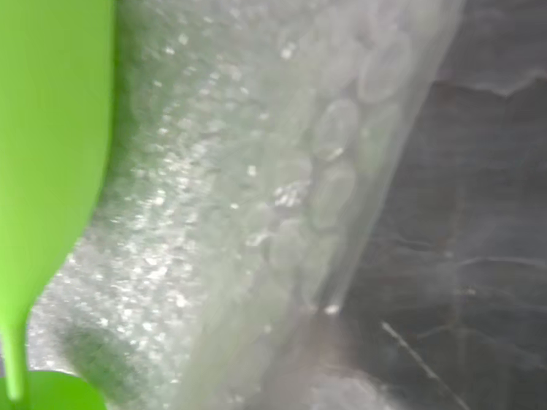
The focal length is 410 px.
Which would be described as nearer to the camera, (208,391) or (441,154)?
(441,154)

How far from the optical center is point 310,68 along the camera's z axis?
0.361ft

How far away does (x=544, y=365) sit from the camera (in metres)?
0.097

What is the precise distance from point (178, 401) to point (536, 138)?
0.438ft

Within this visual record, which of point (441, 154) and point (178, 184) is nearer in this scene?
point (441, 154)

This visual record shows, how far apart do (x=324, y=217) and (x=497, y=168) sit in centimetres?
3.7

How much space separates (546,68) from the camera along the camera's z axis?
90mm

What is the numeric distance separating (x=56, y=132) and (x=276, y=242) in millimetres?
70

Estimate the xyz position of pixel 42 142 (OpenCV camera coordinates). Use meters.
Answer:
(-0.065, -0.017, 0.104)

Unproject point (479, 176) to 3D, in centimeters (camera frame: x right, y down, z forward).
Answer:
(4.0, -0.5, 9.7)

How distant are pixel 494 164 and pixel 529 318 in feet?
0.097

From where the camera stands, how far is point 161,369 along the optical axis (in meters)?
0.156

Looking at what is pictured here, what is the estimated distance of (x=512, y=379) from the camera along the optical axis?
0.100 meters

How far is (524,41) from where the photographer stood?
91mm

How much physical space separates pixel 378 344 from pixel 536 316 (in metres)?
0.032

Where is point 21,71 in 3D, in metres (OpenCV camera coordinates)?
(-0.065, -0.033, 0.095)

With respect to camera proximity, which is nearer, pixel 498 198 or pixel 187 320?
pixel 498 198

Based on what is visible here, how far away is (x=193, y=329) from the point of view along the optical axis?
14.4 centimetres

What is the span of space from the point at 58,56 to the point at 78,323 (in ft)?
0.421

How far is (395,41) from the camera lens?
101 millimetres

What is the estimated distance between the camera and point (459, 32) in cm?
9.5
